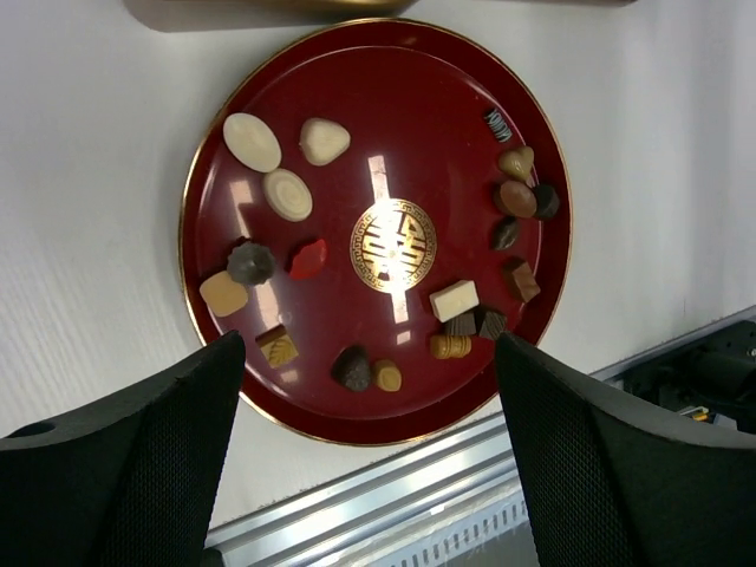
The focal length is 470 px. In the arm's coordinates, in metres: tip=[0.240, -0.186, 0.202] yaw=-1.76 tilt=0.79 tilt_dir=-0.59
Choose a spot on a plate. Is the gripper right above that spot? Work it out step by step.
Plate: pixel (378, 118)
Going straight down, the gripper lands at: (276, 275)
Error right in the image ≈ 0.078 m
Error up in the image ≈ 0.105 m
Image right, in the arm's axes = (cos(yaw), sin(yaw)) = (cos(-1.76), sin(-1.76)) = (-0.188, -0.982)
Image up, in the arm's axes = (-sin(yaw), cos(yaw)) = (0.982, -0.188)
Move = error right * image right + error up * image up = 0.078 * (-0.188, -0.982) + 0.105 * (0.982, -0.188) = (0.088, -0.096) m
Goal = tip + move = (0.240, -0.186) + (0.088, -0.096) = (0.328, -0.282) m
Distance to move = sqrt(0.088^2 + (-0.096)^2) = 0.130 m
Lined up (within 0.02 m)? 0.130 >= 0.02, so no
